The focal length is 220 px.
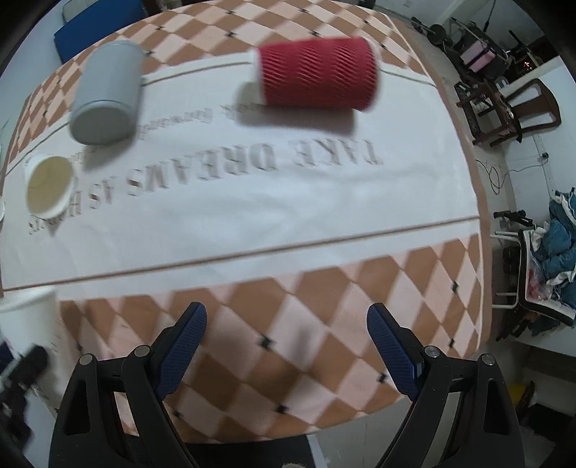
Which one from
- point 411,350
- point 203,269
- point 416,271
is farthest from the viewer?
point 416,271

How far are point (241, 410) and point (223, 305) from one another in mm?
117

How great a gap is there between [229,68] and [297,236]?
0.20m

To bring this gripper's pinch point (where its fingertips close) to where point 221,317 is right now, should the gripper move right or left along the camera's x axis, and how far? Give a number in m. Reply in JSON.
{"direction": "left", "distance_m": 0.057}

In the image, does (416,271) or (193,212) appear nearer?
(193,212)

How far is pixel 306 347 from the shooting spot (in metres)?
0.18

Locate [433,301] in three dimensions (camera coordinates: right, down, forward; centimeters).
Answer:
(16.8, 6.5, 20.5)

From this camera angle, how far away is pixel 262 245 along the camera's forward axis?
183 millimetres

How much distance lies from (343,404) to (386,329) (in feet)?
0.56

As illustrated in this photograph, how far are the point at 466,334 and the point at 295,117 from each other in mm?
351

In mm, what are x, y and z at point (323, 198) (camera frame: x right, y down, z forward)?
(32, -40, 191)

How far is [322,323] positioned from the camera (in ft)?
0.61

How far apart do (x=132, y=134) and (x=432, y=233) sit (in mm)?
342

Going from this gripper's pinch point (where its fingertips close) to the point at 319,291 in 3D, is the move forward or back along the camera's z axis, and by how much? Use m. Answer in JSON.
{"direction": "forward", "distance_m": 0.059}

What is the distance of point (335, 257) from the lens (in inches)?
7.52

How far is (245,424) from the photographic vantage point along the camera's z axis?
0.17 m

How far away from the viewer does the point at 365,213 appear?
196 mm

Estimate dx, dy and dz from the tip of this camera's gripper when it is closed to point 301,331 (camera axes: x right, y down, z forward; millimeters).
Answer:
(12, 41, 56)

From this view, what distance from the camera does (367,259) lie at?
195 mm

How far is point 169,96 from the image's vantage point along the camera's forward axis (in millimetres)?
175

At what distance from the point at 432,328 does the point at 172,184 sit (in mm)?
314

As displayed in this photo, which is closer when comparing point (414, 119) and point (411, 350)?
point (411, 350)

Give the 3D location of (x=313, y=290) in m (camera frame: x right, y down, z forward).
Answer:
(0.024, 0.040, 0.188)

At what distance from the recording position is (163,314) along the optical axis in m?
0.17

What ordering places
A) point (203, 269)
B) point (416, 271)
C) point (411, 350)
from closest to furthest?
point (411, 350) < point (203, 269) < point (416, 271)

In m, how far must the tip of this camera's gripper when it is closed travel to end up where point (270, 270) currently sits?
0.06
